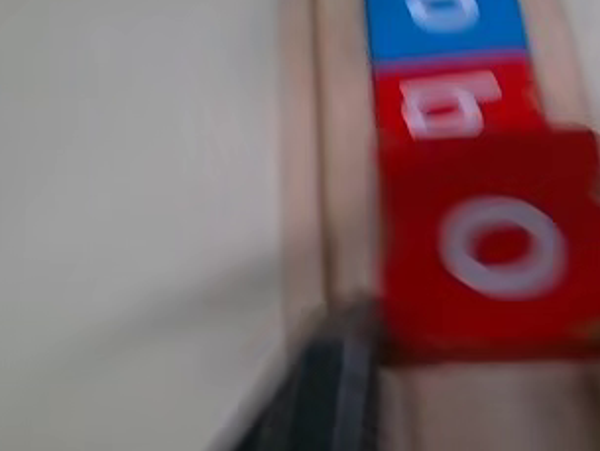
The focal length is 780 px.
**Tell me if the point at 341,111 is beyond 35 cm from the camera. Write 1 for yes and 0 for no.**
0

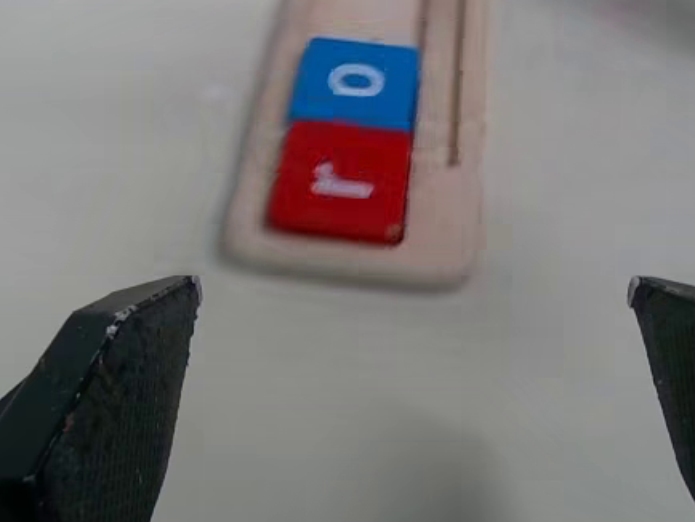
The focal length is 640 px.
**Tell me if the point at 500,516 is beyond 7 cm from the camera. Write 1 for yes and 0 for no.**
1

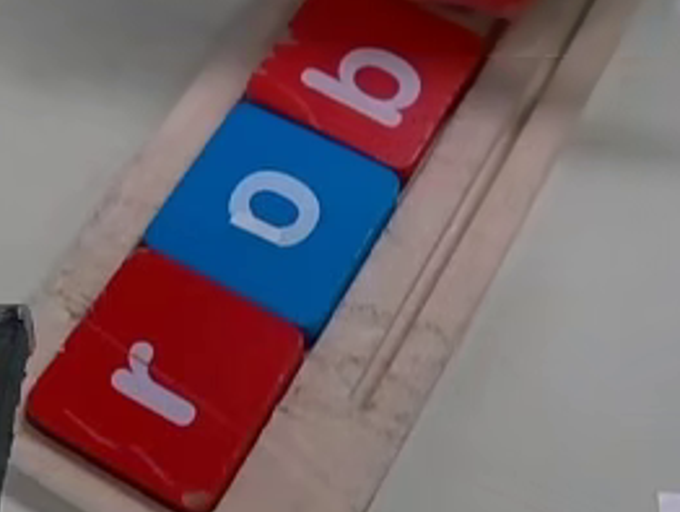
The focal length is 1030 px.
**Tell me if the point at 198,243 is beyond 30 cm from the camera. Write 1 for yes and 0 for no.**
0

